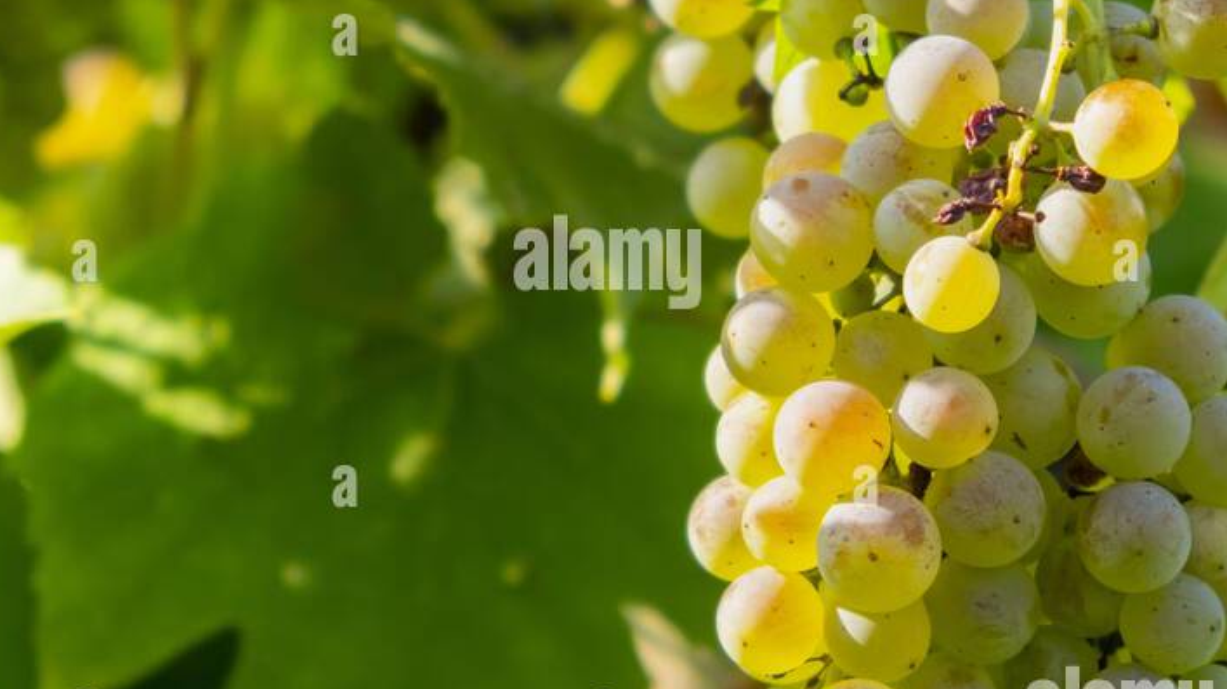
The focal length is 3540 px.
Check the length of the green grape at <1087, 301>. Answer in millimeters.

about 14 millimetres

